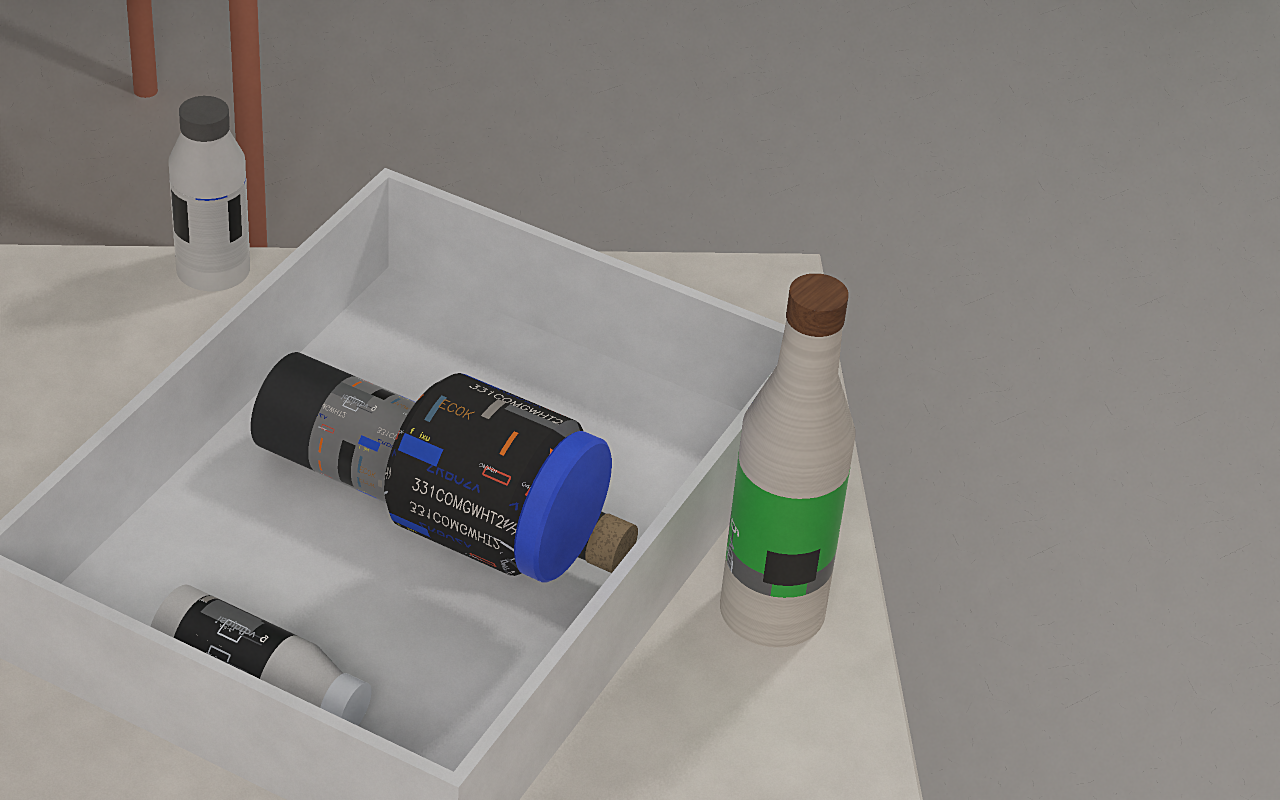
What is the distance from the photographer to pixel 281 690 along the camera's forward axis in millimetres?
1258

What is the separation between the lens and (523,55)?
3079 mm

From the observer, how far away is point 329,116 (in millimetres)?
2959

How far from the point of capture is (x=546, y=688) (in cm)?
128.4

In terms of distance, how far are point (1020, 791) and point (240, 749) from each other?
112.4cm

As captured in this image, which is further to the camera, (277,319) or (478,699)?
(277,319)

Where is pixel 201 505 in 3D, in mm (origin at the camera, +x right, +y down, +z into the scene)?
(-252, 61, 1454)

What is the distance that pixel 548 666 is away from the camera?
1.282 meters

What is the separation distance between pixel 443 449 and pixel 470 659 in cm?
13.1

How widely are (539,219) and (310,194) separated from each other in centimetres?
26.0

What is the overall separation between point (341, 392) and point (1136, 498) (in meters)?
1.308

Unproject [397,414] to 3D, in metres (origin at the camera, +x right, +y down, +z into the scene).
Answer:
(-0.138, 0.008, 1.433)

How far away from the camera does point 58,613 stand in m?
1.306

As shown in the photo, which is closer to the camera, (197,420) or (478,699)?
(478,699)

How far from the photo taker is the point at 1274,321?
279.0 cm

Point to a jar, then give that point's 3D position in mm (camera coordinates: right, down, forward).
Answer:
(497,478), at (-74, 41, 1308)

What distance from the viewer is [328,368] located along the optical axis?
1.463 metres

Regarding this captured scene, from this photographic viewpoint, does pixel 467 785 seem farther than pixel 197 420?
No
